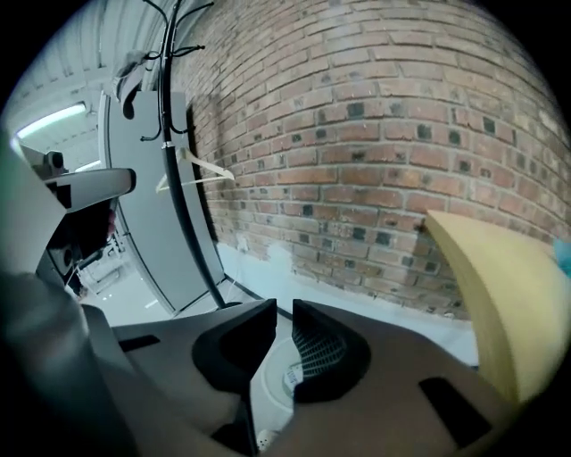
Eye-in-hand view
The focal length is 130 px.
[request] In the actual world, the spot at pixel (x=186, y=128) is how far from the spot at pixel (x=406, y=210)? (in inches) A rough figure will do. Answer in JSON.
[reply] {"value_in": 48}
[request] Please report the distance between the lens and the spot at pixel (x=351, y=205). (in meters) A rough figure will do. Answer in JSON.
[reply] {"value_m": 0.38}
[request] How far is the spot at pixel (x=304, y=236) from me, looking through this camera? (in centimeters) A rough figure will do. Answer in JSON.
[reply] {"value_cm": 52}
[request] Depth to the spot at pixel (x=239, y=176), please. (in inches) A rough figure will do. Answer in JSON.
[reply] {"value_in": 24}
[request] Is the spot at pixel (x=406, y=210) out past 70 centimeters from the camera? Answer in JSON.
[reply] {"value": false}
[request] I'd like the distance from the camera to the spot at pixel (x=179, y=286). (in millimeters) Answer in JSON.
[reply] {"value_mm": 768}
